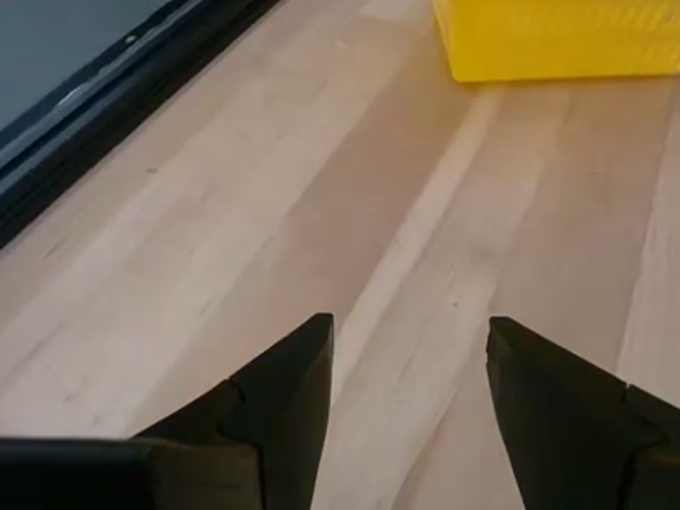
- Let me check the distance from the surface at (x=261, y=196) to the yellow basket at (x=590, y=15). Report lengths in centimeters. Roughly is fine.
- 17 centimeters
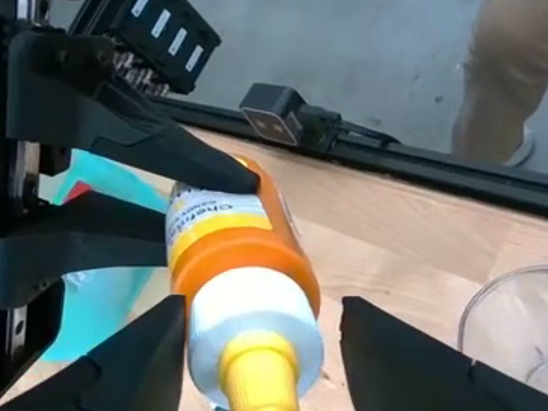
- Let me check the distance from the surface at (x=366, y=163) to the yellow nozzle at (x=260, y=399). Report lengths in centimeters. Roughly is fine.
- 31 centimeters
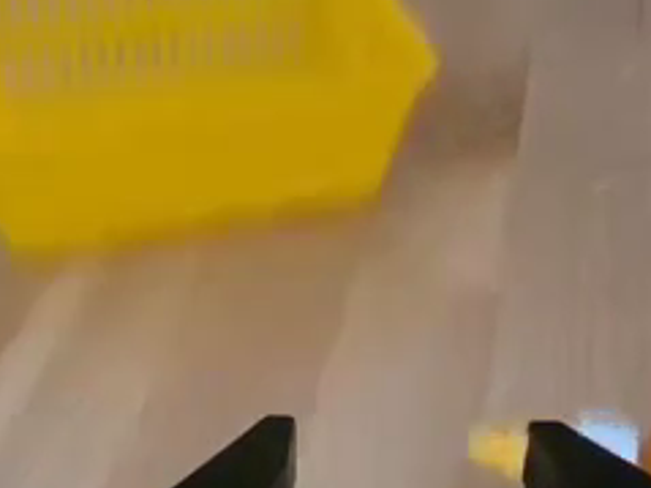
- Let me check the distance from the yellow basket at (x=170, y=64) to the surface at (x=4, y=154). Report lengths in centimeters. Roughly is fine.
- 12 centimeters
